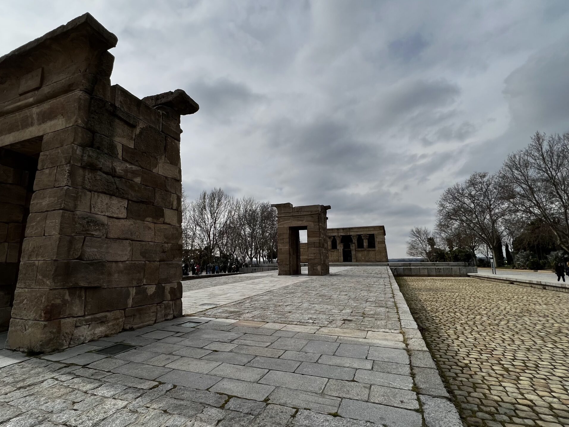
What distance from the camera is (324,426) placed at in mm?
2159

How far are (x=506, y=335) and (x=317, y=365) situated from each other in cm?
443

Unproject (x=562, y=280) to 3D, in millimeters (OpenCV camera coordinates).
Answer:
(15179, 3742, 18587)

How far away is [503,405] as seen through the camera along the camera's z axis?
10.2ft

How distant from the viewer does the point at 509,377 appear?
3866mm

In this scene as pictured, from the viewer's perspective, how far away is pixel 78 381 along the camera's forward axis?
2.78 m

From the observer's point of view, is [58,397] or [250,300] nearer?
[58,397]

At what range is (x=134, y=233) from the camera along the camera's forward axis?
4.98 metres

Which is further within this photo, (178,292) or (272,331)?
(178,292)

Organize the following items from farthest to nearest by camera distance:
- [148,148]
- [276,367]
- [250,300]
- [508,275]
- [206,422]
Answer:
[508,275]
[250,300]
[148,148]
[276,367]
[206,422]

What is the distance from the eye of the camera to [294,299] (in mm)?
8668

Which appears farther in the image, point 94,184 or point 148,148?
point 148,148

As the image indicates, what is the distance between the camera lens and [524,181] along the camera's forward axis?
2754 centimetres

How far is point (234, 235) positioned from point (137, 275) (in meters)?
29.0

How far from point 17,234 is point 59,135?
2.12 m

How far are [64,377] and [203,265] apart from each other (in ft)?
97.8

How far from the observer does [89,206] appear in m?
4.18

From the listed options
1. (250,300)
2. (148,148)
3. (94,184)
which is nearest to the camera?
(94,184)

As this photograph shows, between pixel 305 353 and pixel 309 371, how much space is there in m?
0.60

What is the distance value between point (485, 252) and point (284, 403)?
48095 millimetres

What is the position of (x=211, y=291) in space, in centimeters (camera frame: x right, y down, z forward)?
(-264, 279, 1075)

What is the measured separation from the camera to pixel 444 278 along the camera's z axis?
22856mm

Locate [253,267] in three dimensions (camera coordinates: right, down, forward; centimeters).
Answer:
(-304, 508, 2903)
